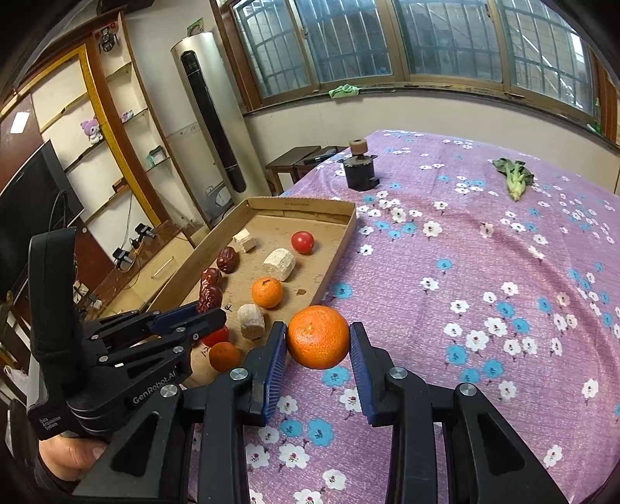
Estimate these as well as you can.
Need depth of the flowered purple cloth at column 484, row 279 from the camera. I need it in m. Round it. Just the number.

0.23

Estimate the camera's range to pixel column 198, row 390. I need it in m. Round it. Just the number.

0.07

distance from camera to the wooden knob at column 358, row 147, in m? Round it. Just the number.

0.39

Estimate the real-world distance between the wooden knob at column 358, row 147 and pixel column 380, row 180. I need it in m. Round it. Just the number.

0.09

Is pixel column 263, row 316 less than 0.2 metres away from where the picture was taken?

No

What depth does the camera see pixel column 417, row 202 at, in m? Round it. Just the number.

0.35

